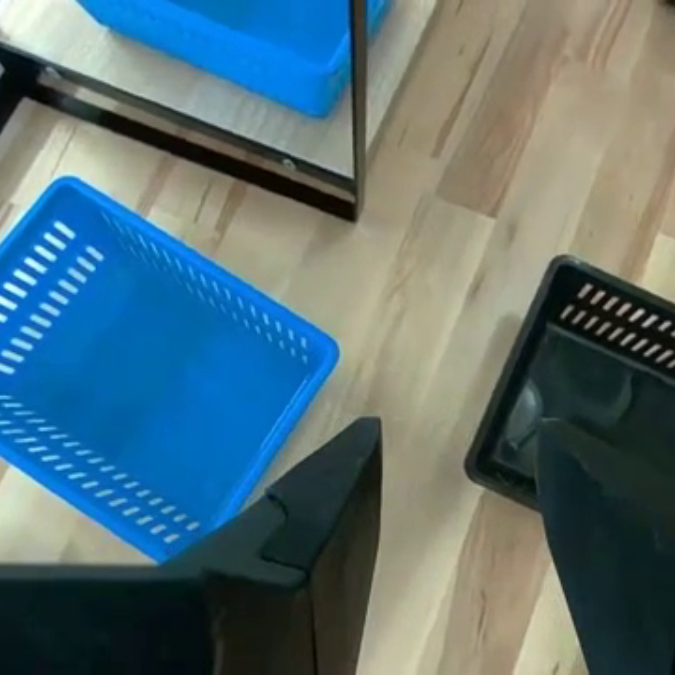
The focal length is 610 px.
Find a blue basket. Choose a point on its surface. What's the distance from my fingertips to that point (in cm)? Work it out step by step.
Where the fingertips would meet: at (471, 449), depth ≈ 11.0 cm
Blue basket: at (107, 359), depth ≈ 31.1 cm
Forward = object depth - fingertip depth = 31.1 - 11.0 = 20.1 cm
Right of the fingertips ≈ -16.8 cm
Down from the fingertips ≈ -1.1 cm
Total distance = √(forward² + right² + down²) = √(20.1² + (-16.8)² + (-1.1)²) = 26.2 cm
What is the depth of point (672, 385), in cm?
33.0
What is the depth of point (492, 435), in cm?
29.4
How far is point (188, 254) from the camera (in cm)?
27.0
